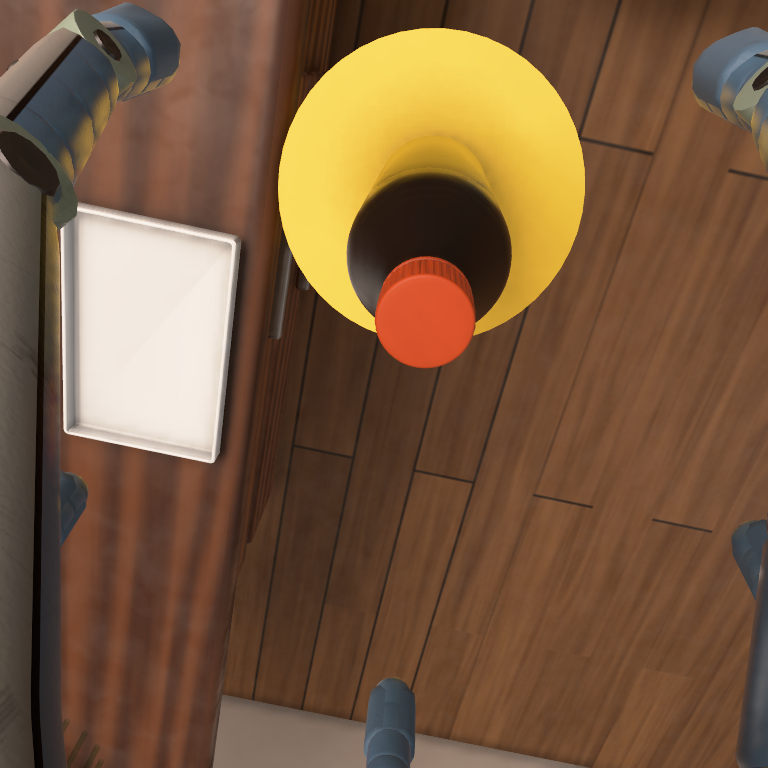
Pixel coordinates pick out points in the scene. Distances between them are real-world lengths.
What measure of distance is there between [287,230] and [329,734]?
1.750 m

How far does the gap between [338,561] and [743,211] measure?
3.807 ft

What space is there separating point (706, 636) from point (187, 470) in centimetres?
158.2

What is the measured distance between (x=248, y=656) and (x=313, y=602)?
0.276 metres

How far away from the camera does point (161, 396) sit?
20.40 inches

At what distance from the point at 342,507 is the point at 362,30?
39.37 inches

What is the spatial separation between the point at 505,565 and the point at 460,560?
10.9 cm

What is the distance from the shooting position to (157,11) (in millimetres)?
408

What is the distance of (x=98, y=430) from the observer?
1.748 ft

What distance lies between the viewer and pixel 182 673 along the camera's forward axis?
650mm

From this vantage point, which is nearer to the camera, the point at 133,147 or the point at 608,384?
the point at 133,147

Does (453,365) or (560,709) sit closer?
(453,365)

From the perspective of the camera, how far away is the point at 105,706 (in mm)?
678

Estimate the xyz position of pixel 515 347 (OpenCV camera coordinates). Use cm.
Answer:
(27.1, -7.5, 138.7)

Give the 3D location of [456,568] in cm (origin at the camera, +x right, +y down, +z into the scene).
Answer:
(17.7, 45.0, 164.1)

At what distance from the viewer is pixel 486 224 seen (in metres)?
0.261

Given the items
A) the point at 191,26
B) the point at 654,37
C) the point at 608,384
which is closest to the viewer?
the point at 191,26

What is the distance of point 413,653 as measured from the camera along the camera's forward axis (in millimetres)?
1770

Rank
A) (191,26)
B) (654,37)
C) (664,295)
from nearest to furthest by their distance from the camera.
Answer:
(191,26) < (654,37) < (664,295)

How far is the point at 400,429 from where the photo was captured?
1.489 meters

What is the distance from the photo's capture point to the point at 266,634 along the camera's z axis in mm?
1780

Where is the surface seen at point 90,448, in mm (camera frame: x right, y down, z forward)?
(-239, 52, 547)

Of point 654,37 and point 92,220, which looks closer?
point 92,220
